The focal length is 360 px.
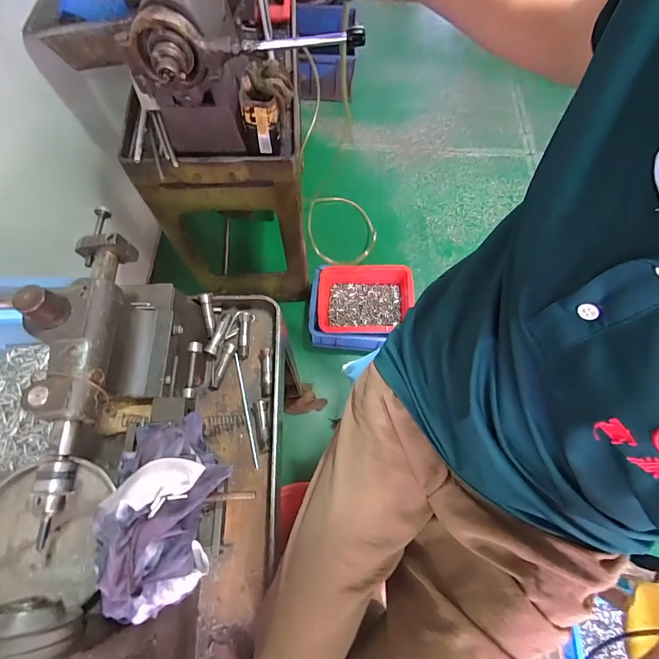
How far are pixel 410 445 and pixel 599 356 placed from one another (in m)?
0.251

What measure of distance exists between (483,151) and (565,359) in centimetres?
184.5

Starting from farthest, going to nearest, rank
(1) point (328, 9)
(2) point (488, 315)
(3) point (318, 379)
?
(1) point (328, 9) → (3) point (318, 379) → (2) point (488, 315)

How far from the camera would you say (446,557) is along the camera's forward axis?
409 mm

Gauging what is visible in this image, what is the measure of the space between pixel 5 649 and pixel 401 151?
192.3cm

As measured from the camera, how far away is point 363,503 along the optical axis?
0.406 meters

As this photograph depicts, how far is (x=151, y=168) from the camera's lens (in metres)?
0.789

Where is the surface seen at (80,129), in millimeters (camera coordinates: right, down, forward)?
(-706, -565, 1028)

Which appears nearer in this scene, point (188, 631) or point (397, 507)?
point (397, 507)

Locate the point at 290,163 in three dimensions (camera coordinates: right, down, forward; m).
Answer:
(-0.083, -0.352, 0.770)

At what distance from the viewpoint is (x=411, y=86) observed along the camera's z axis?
1.795m

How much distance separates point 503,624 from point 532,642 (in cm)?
3.7

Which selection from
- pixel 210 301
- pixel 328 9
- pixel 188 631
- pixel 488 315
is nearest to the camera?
pixel 488 315

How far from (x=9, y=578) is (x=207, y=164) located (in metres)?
0.721

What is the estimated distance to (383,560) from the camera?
40.5 cm

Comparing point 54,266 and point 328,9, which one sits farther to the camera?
point 328,9

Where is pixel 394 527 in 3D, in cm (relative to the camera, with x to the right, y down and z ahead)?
(7.4, 22.3, 40.9)

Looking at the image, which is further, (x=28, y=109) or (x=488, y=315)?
(x=28, y=109)

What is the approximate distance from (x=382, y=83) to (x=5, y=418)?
1.960 m

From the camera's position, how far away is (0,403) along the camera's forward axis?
1.759 feet

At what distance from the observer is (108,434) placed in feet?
1.470

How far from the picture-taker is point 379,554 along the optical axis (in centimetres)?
40.3

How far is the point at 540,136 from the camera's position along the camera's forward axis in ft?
5.922
